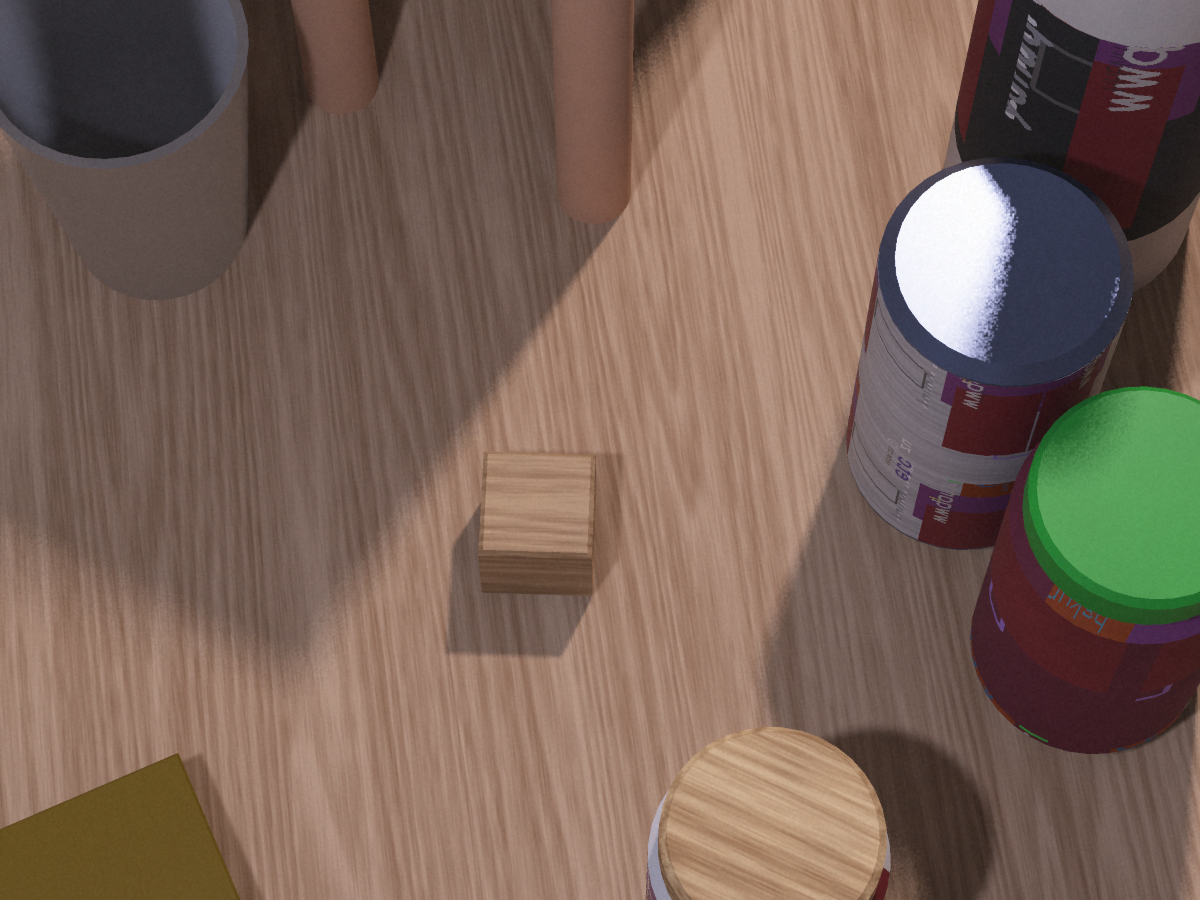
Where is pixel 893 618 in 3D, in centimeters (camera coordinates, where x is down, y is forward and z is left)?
(4.8, 88.1, -8.4)

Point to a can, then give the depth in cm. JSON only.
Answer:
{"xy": [980, 341], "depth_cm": 78.1}

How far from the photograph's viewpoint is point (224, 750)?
86.6cm

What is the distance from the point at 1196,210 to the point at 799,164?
121 millimetres

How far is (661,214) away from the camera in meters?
0.933

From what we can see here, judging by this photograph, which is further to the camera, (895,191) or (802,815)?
(895,191)

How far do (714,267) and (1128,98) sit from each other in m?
0.163

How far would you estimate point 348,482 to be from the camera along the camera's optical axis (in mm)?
898

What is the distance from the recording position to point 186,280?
91.1 centimetres

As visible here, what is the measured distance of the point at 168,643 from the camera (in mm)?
878

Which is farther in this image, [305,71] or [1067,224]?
[305,71]

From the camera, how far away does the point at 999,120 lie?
0.850 meters

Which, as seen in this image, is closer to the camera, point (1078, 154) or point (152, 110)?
point (1078, 154)

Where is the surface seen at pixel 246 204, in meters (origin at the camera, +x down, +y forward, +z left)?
(-0.073, 0.915, 0.105)

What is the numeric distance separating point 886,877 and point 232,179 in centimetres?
27.6

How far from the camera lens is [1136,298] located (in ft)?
3.023

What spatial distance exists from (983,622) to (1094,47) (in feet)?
0.531

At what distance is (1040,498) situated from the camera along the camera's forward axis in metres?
0.769

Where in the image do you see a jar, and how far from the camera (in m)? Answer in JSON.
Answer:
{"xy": [1098, 576], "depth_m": 0.761}
